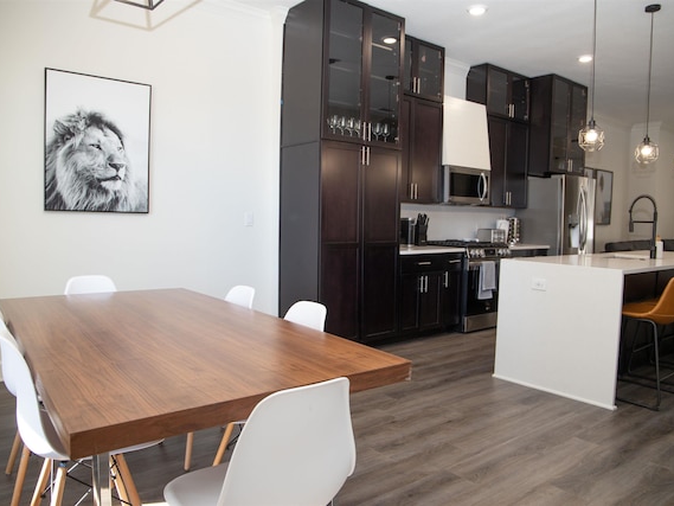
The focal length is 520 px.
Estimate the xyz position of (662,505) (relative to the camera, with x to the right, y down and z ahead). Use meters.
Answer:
(1.32, 1.02, 2.06)

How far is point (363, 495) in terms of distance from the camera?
2.11 m

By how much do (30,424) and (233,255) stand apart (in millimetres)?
2810

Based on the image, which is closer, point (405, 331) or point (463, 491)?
point (463, 491)

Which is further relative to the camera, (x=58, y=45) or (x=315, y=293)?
(x=315, y=293)

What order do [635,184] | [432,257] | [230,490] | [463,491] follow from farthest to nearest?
[635,184]
[432,257]
[463,491]
[230,490]

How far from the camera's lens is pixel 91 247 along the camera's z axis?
362 cm

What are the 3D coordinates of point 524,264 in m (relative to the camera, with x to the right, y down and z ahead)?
(1.32, 0.08, 3.60)

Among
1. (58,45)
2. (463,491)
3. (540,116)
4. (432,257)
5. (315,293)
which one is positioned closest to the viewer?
(463,491)

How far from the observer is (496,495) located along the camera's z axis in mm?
2124

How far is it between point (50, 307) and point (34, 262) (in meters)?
1.34

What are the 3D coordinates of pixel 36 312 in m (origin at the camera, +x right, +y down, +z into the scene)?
(-1.26, 0.25, 2.19)

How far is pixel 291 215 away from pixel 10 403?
2328 millimetres

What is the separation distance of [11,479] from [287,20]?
3734 mm

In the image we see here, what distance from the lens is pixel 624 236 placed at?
891 cm

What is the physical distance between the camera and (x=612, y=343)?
10.3 feet

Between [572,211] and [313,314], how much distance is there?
15.8 feet

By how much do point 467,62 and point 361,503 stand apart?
4.87 m

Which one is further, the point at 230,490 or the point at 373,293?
the point at 373,293

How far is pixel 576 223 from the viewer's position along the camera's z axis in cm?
599

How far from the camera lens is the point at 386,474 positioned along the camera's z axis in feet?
7.52

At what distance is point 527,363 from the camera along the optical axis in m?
3.60

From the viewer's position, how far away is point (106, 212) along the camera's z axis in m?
3.65
